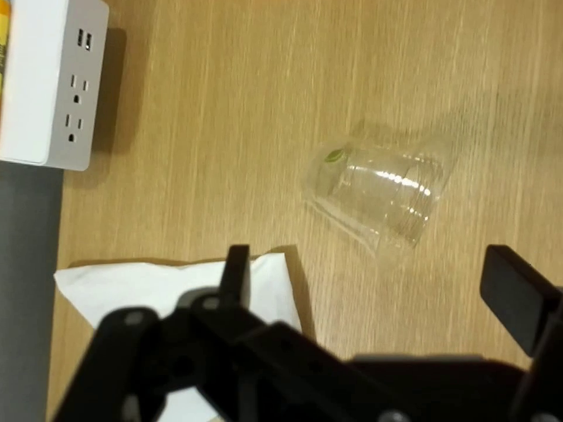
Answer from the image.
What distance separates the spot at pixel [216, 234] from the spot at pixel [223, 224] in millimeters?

11

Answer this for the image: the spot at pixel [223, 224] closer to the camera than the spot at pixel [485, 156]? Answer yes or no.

no

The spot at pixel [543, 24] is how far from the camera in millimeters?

304

